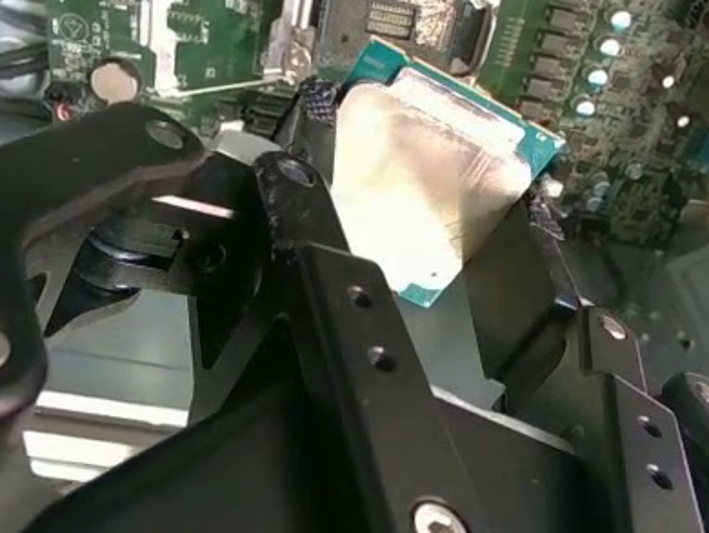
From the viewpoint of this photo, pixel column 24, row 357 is 0.06 m away.
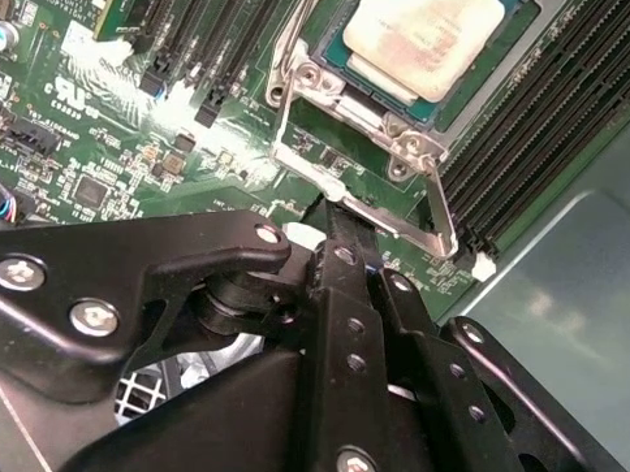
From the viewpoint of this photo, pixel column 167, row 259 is 0.09 m away.
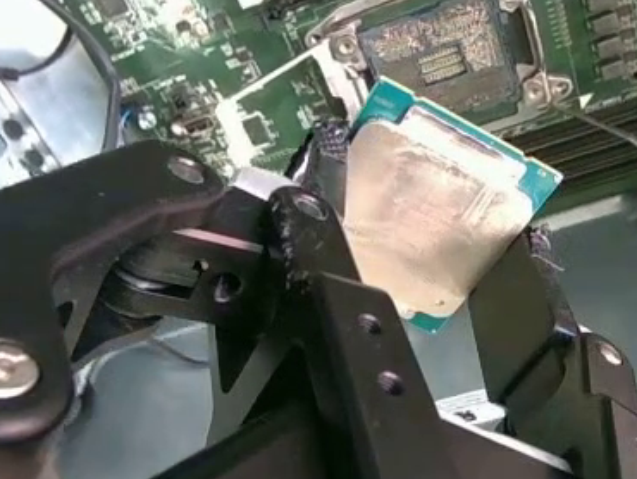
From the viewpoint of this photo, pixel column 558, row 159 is 0.31 m away.
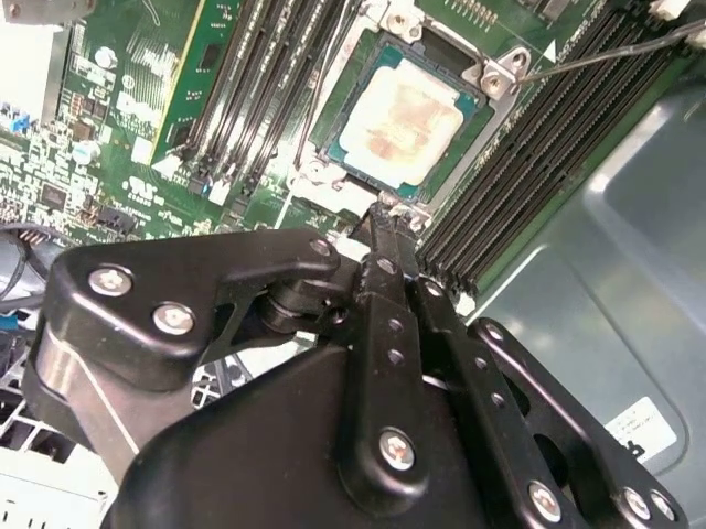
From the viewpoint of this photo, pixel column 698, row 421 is 0.12 m away.
